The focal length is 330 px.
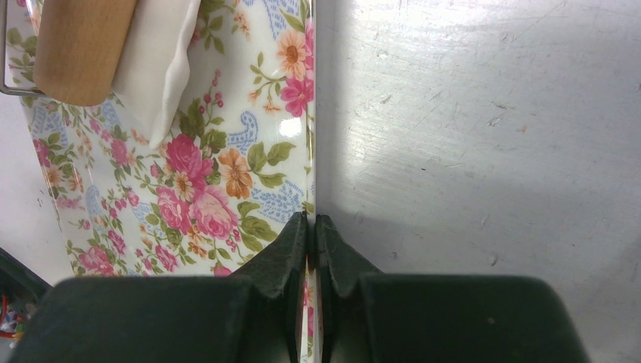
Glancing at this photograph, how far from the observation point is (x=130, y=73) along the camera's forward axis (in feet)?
0.53

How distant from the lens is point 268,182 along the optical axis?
155 mm

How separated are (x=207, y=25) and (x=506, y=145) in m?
0.13

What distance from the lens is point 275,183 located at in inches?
6.03

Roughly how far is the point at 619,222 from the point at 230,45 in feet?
0.51

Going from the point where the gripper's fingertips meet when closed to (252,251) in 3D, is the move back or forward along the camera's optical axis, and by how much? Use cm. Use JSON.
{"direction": "forward", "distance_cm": 2.6}

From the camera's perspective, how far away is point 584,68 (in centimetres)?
9.3

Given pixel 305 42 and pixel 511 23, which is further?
pixel 305 42

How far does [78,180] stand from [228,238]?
13.8 cm

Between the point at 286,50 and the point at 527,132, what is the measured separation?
0.09 metres

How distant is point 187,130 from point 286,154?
5.8 cm

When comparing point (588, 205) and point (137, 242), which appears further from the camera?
point (137, 242)

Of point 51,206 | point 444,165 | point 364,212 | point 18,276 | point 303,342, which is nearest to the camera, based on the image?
point 444,165

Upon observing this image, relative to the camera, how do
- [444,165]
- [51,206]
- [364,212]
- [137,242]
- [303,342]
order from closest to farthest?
[444,165], [364,212], [303,342], [137,242], [51,206]

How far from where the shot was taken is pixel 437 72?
4.34 inches

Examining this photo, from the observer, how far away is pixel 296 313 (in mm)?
104

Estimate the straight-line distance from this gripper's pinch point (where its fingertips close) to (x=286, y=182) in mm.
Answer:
21

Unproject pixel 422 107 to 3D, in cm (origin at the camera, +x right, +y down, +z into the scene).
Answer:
(3.7, -2.6, 11.6)

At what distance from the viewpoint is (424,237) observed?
131mm

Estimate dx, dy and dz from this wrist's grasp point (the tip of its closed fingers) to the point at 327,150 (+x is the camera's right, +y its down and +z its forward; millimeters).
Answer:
(7, -31, -11)

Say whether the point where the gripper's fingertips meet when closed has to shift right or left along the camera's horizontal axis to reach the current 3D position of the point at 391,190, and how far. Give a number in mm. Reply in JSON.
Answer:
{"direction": "right", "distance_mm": 32}

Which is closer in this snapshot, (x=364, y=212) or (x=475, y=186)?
(x=475, y=186)

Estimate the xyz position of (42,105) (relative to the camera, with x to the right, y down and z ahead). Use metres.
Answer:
(-0.183, -0.050, 0.216)

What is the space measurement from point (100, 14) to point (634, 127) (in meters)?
0.20

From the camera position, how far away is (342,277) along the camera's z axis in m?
0.08

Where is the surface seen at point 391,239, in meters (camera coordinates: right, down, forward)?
(0.031, 0.024, 0.138)

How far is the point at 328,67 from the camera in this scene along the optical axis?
126 mm
